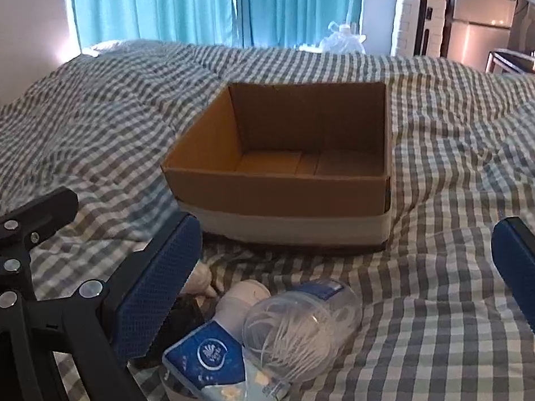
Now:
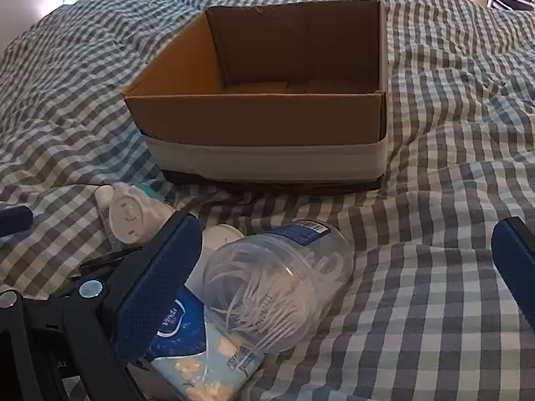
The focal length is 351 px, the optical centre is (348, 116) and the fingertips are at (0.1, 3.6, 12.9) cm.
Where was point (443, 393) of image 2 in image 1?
out of view
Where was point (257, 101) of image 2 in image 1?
[282, 181]
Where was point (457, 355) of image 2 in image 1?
[443, 382]
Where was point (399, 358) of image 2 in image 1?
[399, 384]
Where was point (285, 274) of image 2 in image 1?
[308, 321]
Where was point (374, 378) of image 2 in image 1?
[379, 399]
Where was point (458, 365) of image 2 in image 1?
[444, 389]
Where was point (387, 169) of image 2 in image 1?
[390, 234]
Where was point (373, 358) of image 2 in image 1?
[379, 384]
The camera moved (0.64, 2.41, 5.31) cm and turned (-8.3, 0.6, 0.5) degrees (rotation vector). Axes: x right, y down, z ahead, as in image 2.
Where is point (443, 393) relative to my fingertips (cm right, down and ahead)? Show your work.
Match in image 1: out of view, so can't triangulate
Depth by eye ~ 11.1 cm
Right of the camera ~ 4.1 cm
Down from the camera ~ 11.9 cm
Offset = (right, down, depth) - fingertips = (4.1, 11.9, 11.1) - (0.1, 3.6, 12.9) = (4.0, 8.3, -1.8) cm
Between the fingers? no
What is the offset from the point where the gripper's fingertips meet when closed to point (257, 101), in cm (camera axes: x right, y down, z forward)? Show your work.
Match in image 1: (282, 181)
Lens distortion: too large to triangulate
Depth by eye ~ 24.7 cm
Right of the camera ~ -6.6 cm
Down from the camera ~ -1.1 cm
Offset = (right, down, depth) - fingertips = (-6.6, -1.1, 24.7) - (0.1, 3.6, 12.9) = (-6.7, -4.7, 11.8) cm
Between the fingers? no
